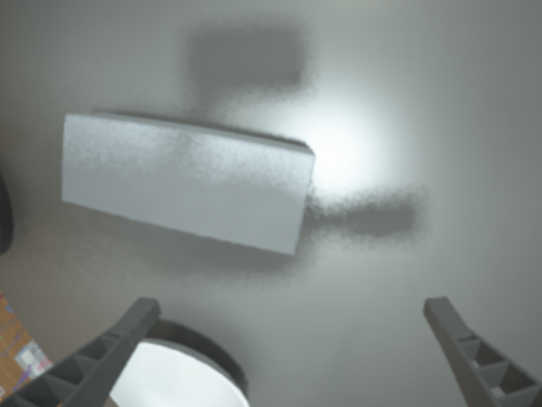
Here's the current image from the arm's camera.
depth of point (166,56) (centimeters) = 14.8
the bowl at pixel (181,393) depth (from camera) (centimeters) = 20.9
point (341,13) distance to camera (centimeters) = 13.4
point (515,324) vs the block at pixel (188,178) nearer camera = block at pixel (188,178)
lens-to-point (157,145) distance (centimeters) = 12.3
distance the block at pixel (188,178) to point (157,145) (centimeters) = 2.0
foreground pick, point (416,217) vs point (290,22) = point (290,22)
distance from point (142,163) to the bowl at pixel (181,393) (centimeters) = 19.2
